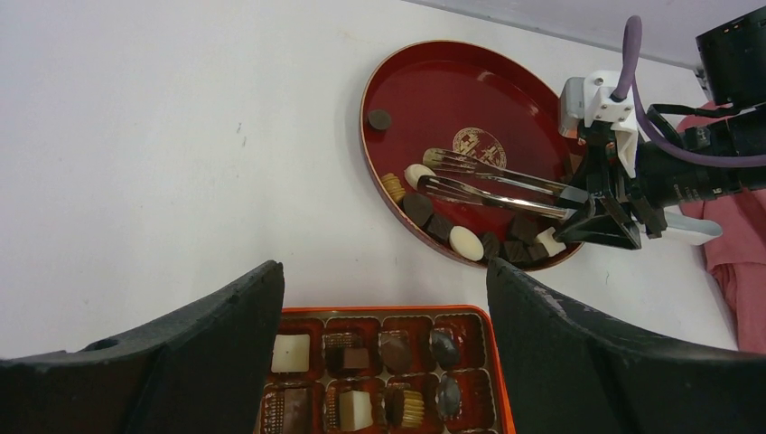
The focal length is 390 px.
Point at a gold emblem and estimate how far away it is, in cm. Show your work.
Location: (474, 142)
Edges: (455, 135), (505, 154)
Apparent size = √((505 − 455)² + (154 − 135)²) = 53 px
Physical size ≈ 6.6 cm
Depth = focal length × physical size ÷ apparent size = 390 × 6.6 ÷ 53 = 48.6 cm
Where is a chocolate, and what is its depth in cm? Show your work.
Location: (415, 203)
Edges: (405, 195), (429, 218)
Apparent size = √((429 − 405)² + (218 − 195)²) = 33 px
Physical size ≈ 3.2 cm
Depth = focal length × physical size ÷ apparent size = 390 × 3.2 ÷ 33 = 37.8 cm
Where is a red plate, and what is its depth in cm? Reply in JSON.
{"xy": [466, 103], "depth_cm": 48.3}
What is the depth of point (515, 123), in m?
0.50
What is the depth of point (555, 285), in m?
0.42
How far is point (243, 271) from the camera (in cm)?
32.4
